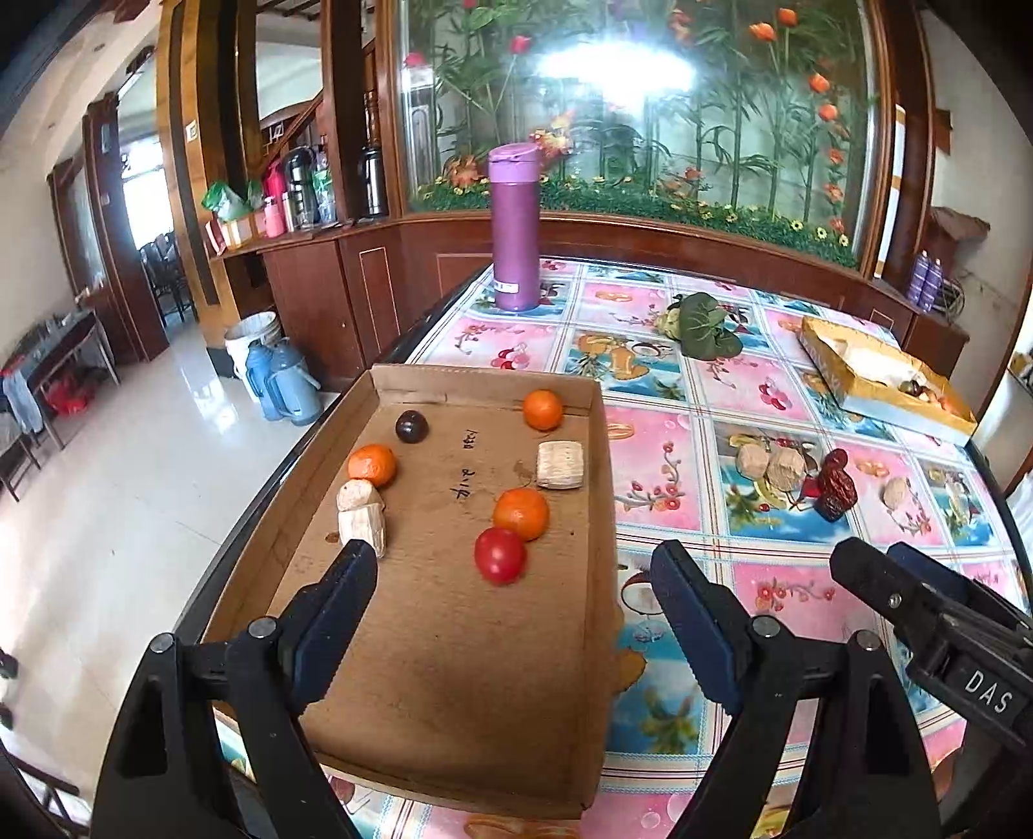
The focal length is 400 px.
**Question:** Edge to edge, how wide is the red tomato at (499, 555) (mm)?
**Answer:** 29 millimetres.

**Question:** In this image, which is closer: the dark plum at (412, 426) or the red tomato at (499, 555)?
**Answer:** The red tomato.

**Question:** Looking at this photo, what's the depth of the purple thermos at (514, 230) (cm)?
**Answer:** 44.1 centimetres.

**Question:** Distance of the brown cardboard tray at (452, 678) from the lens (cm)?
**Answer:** 17.6 centimetres.

